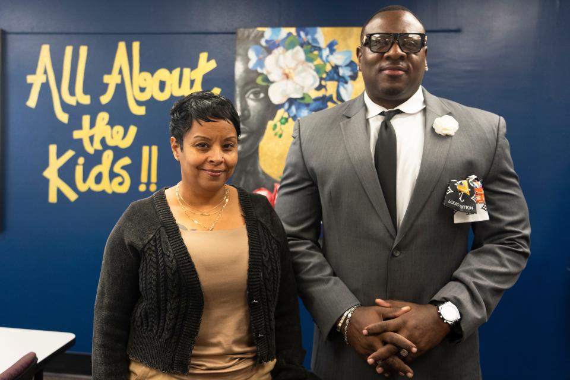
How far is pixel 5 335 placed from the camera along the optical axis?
1959mm

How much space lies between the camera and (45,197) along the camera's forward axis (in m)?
3.22

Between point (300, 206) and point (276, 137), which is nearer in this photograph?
point (300, 206)

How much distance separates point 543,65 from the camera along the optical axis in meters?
2.73

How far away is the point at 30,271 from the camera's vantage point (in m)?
3.28

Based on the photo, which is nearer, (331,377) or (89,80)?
(331,377)

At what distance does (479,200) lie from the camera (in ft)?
4.44

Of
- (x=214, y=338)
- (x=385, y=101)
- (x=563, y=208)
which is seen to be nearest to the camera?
(x=214, y=338)

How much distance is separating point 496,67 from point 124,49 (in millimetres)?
2275

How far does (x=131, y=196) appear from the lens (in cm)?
314

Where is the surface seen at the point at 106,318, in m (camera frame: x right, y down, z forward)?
(-0.47, 0.34, 1.26)

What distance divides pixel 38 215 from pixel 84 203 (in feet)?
1.13

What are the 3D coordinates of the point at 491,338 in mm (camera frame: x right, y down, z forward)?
(1249, 901, 2887)

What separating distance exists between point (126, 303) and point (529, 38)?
261 cm

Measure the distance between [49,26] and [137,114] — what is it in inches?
32.7

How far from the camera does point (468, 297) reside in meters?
1.33

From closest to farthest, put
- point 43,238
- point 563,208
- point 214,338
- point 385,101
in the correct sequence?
point 214,338 → point 385,101 → point 563,208 → point 43,238

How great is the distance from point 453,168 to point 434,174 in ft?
0.20

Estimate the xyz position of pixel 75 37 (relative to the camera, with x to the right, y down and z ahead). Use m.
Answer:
(-1.36, -0.99, 3.10)

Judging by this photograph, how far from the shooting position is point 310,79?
9.43 ft

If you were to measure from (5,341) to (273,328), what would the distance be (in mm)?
1234

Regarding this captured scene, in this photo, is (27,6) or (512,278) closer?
(512,278)

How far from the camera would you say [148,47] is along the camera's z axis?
3.03 metres
